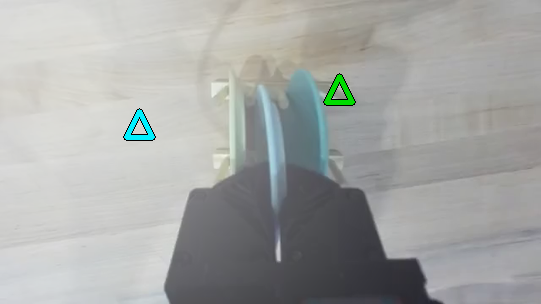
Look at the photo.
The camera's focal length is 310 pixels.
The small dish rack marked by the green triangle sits 29.1 centimeters from the camera.
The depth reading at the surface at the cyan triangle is 30.0 centimeters.
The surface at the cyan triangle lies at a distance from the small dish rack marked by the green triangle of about 19.4 centimeters.
